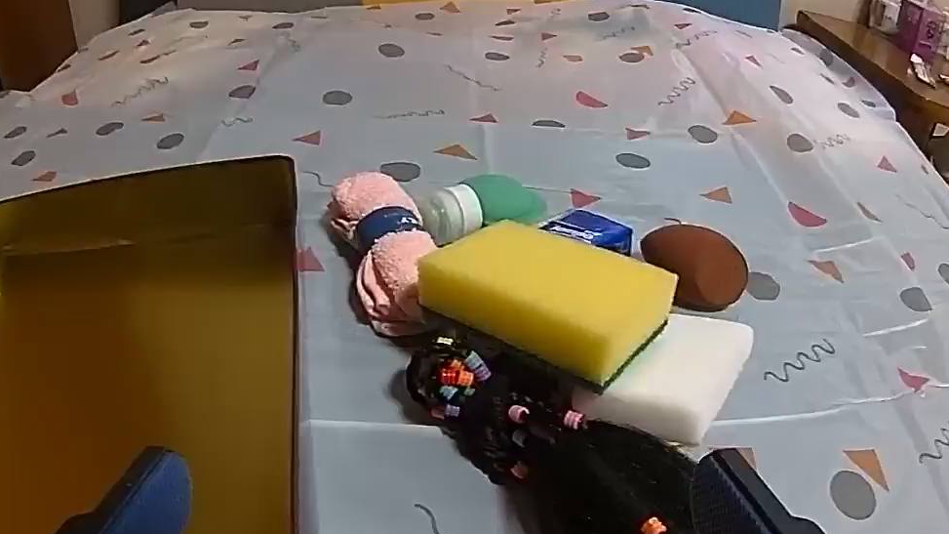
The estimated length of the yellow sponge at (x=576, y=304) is 10.6 centimetres.
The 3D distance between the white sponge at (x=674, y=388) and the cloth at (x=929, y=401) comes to 23.3 centimetres.
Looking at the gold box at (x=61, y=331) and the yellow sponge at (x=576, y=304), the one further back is the gold box.
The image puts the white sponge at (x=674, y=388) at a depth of 22.7 centimetres.
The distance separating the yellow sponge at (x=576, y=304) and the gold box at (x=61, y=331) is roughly 30.0 centimetres.
